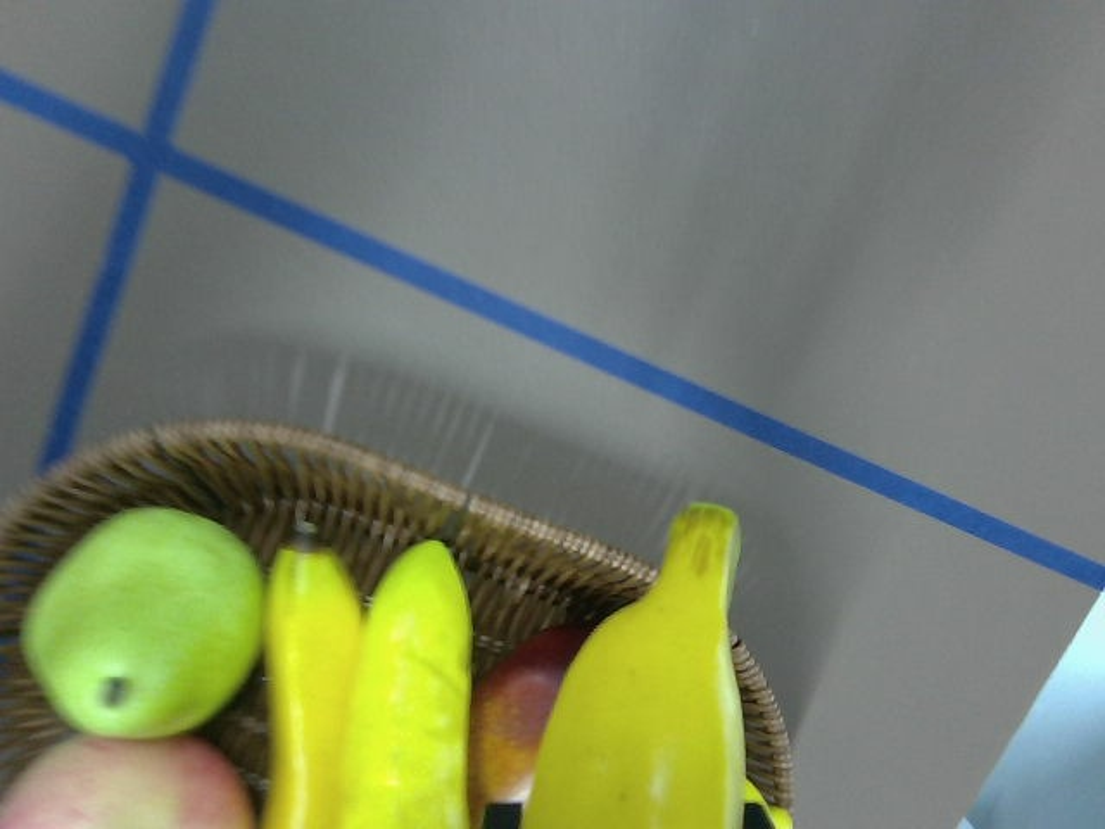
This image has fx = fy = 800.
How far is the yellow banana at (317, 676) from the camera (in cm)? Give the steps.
Physical span ≈ 3.0 cm
Edge pixels: (268, 674), (351, 678)
Span in pixels = √((351 − 268)² + (678 − 674)²) = 83 px
Depth = focal length × physical span / span in pixels = 800 × 3.0 / 83 = 28.9 cm
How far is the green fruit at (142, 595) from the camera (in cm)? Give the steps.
Physical span ≈ 7.8 cm
Edge pixels: (142, 508), (142, 736)
Span in pixels = 736 − 508 = 228 px
Depth = focal length × physical span / span in pixels = 800 × 7.8 / 228 = 27.4 cm
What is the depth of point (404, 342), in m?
0.348
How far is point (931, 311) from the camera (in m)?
0.353
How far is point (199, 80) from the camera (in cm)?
32.2
